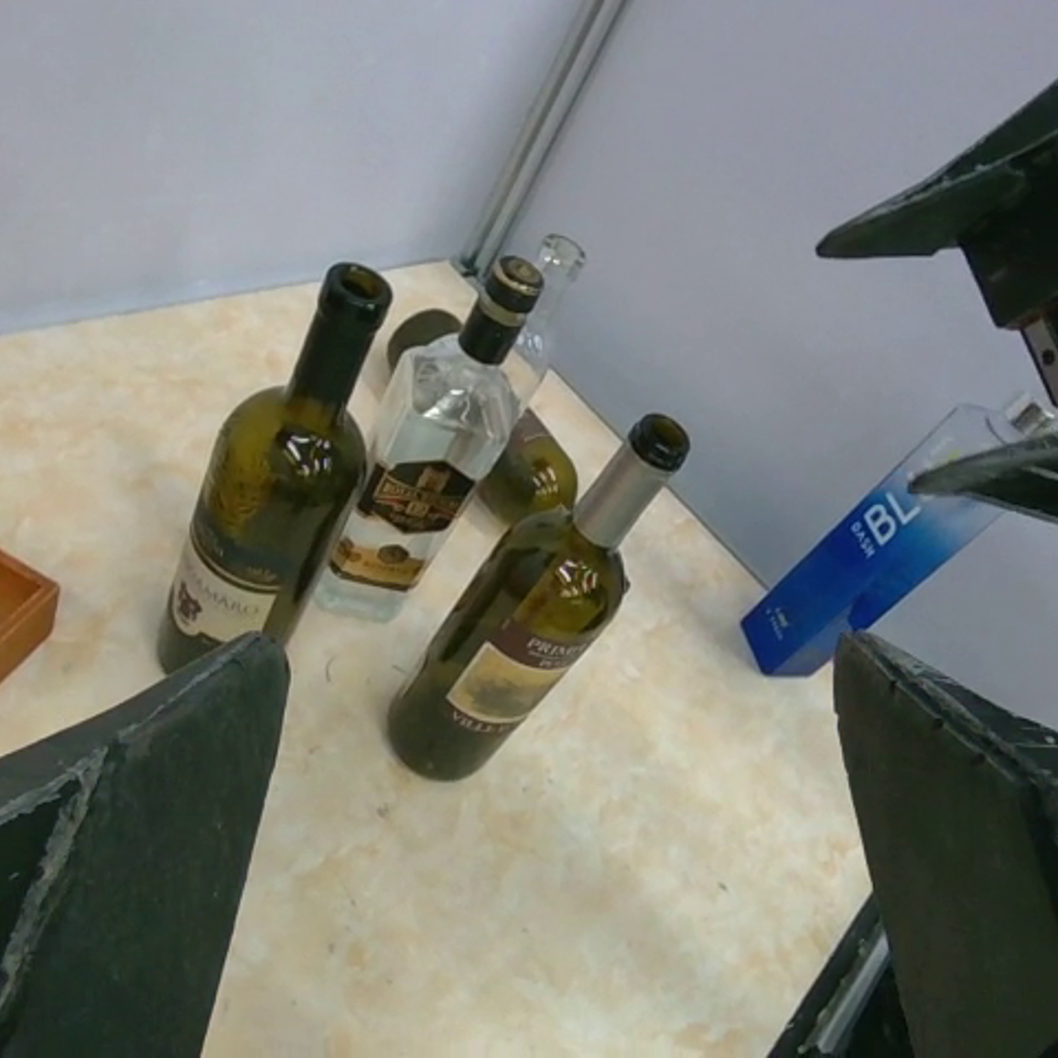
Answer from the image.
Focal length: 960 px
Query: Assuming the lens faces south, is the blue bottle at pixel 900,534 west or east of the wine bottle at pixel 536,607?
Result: West
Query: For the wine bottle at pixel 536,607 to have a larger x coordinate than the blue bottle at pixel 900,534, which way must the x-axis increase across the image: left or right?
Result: Left
